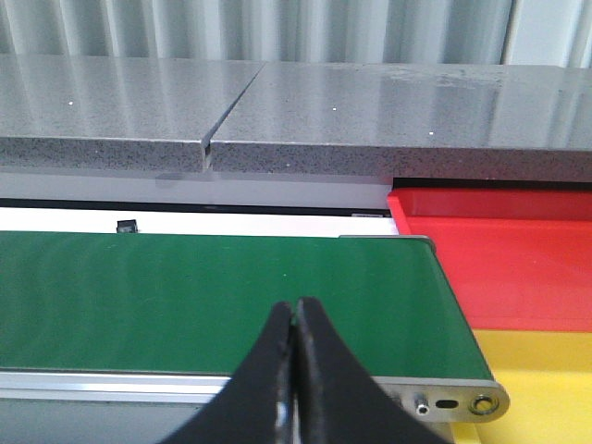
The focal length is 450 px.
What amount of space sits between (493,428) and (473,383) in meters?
0.081

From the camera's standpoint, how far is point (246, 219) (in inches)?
21.70

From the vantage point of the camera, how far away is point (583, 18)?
3.273 feet

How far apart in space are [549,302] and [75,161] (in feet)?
1.699

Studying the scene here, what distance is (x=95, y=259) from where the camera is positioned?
34.7 centimetres

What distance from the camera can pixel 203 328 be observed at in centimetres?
27.9

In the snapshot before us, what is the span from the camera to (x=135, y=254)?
1.157ft

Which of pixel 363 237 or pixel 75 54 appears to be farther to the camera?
pixel 75 54

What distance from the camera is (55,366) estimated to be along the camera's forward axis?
25.2cm

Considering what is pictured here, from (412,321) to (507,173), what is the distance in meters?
0.302

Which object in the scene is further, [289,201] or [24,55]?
[24,55]

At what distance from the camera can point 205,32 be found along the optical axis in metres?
1.071

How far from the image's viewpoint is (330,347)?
88 millimetres

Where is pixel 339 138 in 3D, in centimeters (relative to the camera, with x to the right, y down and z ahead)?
(5.5, -8.5, 53.4)

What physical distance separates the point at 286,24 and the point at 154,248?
85.9cm

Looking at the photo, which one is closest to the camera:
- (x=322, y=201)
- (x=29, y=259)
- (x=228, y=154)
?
(x=29, y=259)

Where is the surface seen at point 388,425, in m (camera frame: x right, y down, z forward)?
(0.013, 0.030, 0.064)

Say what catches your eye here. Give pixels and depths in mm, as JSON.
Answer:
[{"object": "red tray", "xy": [499, 253], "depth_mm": 485}, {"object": "belt", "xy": [213, 296], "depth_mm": 308}, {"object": "yellow tray", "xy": [546, 375], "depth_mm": 332}]
